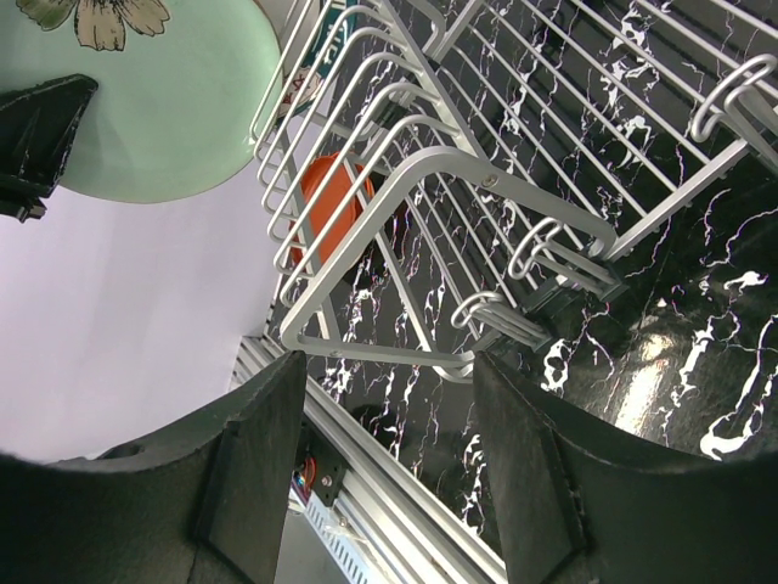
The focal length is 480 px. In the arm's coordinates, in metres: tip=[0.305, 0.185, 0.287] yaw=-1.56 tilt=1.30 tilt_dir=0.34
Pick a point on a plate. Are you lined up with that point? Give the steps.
Plate: at (182, 69)
Spot straight below the gripper: (698, 397)
Error right in the picture: about -0.202 m
Error up in the picture: about 0.234 m
Picture right, in the arm's axes = (cos(yaw), sin(yaw)) = (cos(-1.56), sin(-1.56)) = (0.011, -1.000)
Picture up, in the arm's axes = (-sin(yaw), cos(yaw)) = (1.000, 0.011)
Move = error right * picture right + error up * picture up = -0.202 * (0.011, -1.000) + 0.234 * (1.000, 0.011) = (0.232, 0.205) m
Target = tip + move = (0.305, 0.185) + (0.232, 0.205) = (0.537, 0.390) m
Length of the move = sqrt(0.232^2 + 0.205^2) = 0.310 m
Lined up (within 0.02 m)? 0.310 >= 0.02, so no
